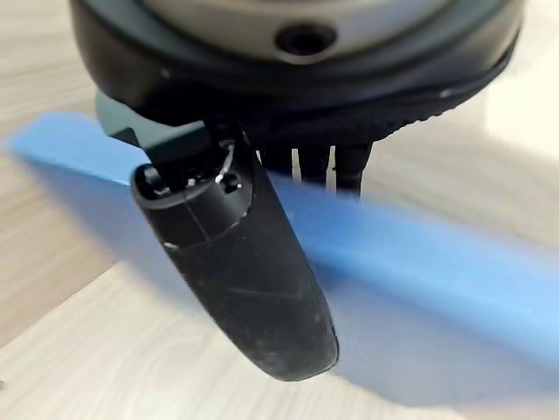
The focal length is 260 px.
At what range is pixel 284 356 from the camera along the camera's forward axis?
0.079 metres

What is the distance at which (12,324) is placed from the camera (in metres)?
0.247

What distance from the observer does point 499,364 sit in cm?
10.4

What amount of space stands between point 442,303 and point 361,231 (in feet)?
0.116

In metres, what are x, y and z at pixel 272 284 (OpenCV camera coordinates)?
(-0.001, 0.016, 0.065)

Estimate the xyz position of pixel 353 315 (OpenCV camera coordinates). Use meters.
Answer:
(0.033, 0.042, 0.116)

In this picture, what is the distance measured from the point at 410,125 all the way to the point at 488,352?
0.130 metres

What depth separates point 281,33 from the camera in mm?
40

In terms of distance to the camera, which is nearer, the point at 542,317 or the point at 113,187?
the point at 542,317

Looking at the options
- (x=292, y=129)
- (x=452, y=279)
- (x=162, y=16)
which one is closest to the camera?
(x=162, y=16)

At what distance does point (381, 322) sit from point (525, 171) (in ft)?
0.409

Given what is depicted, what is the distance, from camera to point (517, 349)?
3.50 inches

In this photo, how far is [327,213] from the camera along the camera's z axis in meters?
0.096

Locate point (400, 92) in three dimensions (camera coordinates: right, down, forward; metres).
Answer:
(0.023, -0.024, 0.050)

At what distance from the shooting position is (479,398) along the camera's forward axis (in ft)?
0.443

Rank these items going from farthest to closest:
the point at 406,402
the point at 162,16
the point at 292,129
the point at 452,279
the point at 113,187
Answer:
the point at 406,402, the point at 113,187, the point at 452,279, the point at 292,129, the point at 162,16

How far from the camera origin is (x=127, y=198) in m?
0.117

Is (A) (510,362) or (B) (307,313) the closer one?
(B) (307,313)

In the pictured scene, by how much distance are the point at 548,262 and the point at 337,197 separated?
7.4 cm

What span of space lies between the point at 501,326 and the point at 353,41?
3.85 inches

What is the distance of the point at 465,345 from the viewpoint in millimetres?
104

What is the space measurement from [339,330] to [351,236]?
0.064 metres
